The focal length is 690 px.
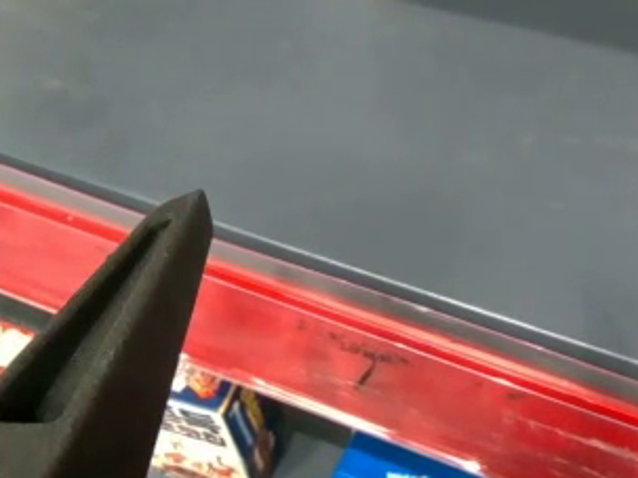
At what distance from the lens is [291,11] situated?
287 mm

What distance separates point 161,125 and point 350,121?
0.07 meters

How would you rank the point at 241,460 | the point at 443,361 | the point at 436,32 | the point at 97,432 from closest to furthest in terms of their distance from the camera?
the point at 97,432 < the point at 443,361 < the point at 436,32 < the point at 241,460

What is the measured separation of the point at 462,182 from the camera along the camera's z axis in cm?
21.8

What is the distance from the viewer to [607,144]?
0.22 m

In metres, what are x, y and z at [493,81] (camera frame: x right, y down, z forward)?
(0.064, -0.058, 0.246)

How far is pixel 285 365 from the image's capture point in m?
0.21

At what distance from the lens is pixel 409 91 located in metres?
0.25

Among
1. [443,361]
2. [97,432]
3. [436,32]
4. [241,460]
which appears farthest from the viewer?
[241,460]

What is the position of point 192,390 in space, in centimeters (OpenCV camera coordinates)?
(-7.9, 9.7, 46.2)

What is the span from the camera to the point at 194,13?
0.958 feet

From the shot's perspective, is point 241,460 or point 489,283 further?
point 241,460

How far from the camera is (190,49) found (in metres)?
0.28

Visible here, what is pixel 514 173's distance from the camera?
0.711 ft

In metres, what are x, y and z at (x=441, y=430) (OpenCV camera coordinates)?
(0.035, 0.055, 0.196)

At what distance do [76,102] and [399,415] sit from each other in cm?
16.2

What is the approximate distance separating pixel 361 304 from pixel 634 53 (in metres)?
0.15

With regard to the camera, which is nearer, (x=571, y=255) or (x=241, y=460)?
(x=571, y=255)

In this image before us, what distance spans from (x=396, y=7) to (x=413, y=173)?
9.4 cm

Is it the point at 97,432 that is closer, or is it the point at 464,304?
the point at 97,432

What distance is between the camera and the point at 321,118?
24.5 centimetres

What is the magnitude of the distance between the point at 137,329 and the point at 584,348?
0.407 ft

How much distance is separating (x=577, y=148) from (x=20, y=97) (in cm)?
19.9
